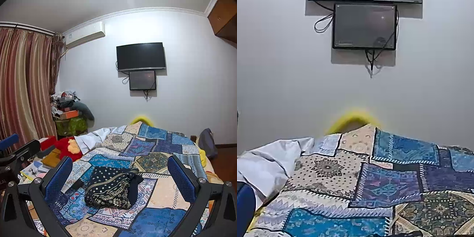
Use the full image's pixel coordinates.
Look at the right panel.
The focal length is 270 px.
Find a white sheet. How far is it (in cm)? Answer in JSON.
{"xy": [275, 162], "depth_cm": 92.5}
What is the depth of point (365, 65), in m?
1.789
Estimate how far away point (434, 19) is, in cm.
173.7
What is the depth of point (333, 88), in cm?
181.5
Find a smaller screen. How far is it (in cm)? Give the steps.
Position in the image: (364, 26)
Edge pixels: (333, 25), (395, 27)
Apparent span = sqrt((395 - 333)**2 + (27 - 25)**2) = 62 px
Real span ~ 39.6 cm
Distance = focal length * real span / apparent span = 270 * 39.6 / 62 = 172.5 cm
